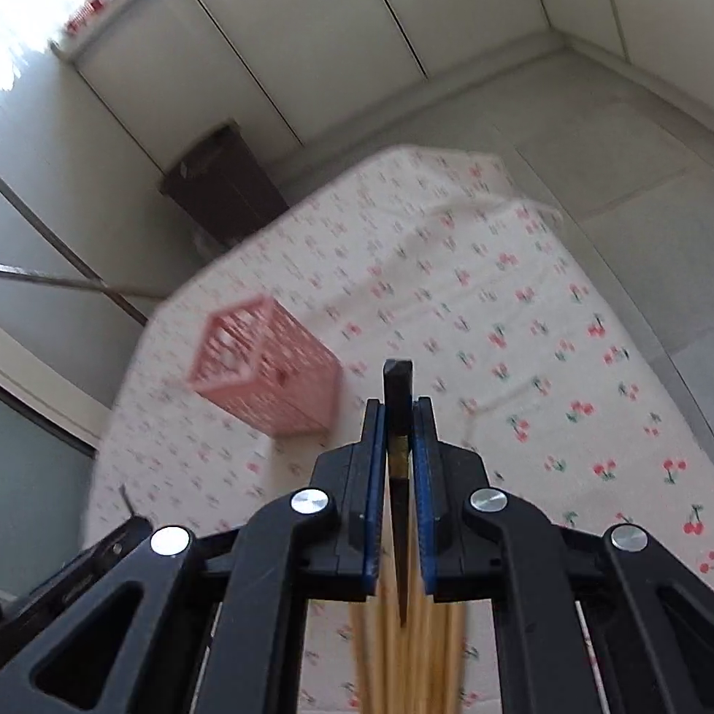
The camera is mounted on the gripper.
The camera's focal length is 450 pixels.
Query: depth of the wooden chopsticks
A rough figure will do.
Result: 0.20 metres.
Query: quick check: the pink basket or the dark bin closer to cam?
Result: The pink basket.
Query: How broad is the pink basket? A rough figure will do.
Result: 0.13 metres.
